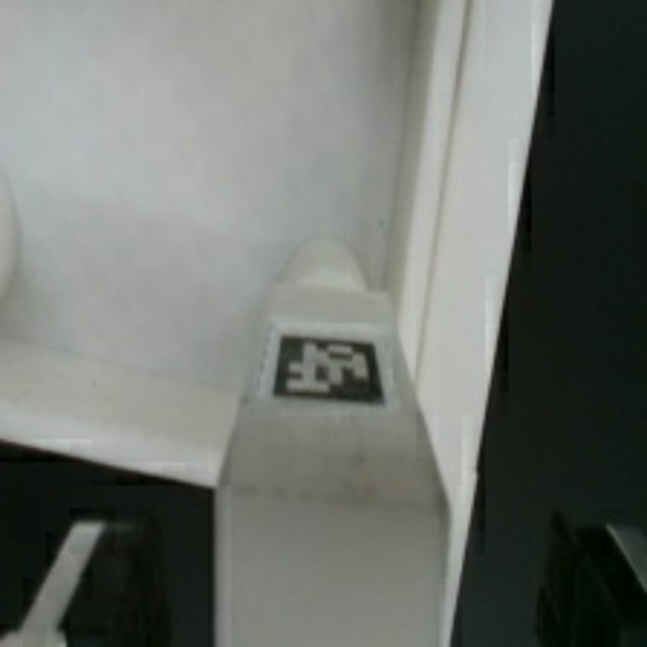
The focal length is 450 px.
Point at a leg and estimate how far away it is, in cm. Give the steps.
Pixel: (324, 434)
Opposite edges: (229, 443), (428, 443)
Size in the image = 428 - 229 = 199 px
True size ~ 3.1 cm
Distance from the camera = focal length * true size / size in the image = 450 * 3.1 / 199 = 7.0 cm
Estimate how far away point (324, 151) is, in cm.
14.5
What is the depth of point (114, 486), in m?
0.162
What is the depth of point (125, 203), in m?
0.144
